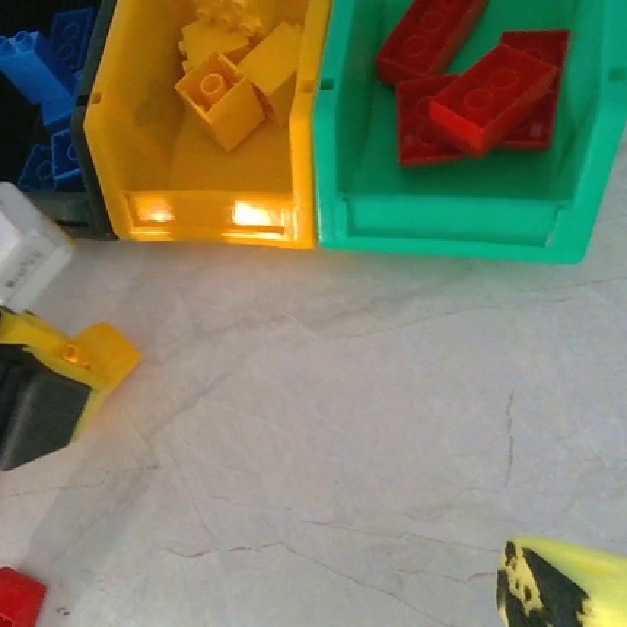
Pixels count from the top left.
Looking at the picture, what's the actual width of the yellow brick located at (x=216, y=91) (metres)? Return JSON.
Answer:
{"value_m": 0.048}
What's the depth to the red lego located at (x=433, y=29) (metres)? Return JSON.
Answer:
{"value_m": 0.303}
Let me check the distance from the red lego located at (x=433, y=29) to the yellow brick located at (x=216, y=91). In metres, please. Return JSON.
Answer:
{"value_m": 0.120}
please estimate depth for the yellow brick located at (x=216, y=91)
In metres, please. Return JSON.
Answer:
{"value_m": 0.319}
